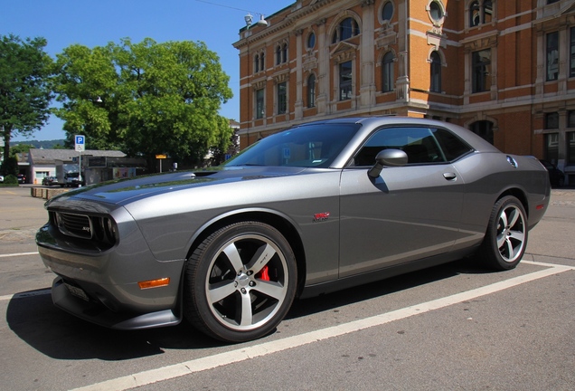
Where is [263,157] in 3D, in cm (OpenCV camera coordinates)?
(-21, -33, 426)

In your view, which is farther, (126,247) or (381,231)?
(381,231)

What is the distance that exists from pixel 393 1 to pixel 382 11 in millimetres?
1277

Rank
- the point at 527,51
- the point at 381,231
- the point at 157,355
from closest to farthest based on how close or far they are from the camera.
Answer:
the point at 157,355
the point at 381,231
the point at 527,51

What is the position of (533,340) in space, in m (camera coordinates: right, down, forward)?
(1.60, 0.94, 3.12)

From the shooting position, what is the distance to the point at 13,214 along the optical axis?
1295cm

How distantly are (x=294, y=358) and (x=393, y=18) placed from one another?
3270cm

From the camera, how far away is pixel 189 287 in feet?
9.39

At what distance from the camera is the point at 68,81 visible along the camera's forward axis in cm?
4697

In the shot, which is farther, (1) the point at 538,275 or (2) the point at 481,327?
(1) the point at 538,275

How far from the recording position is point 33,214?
1302 cm

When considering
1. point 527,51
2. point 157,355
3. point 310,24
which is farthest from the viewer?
point 310,24

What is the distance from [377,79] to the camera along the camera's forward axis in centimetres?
3362

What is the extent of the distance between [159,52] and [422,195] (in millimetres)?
44900

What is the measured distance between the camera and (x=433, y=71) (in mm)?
32812

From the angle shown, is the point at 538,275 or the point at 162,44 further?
the point at 162,44

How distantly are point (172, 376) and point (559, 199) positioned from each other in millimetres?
18093

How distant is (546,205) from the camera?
18.3ft

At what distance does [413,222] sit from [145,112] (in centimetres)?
4178

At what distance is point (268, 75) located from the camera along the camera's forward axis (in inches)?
1812

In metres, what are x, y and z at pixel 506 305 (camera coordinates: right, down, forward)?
(1.76, 0.88, 3.85)

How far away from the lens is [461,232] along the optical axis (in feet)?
14.3

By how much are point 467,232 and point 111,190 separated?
312 centimetres
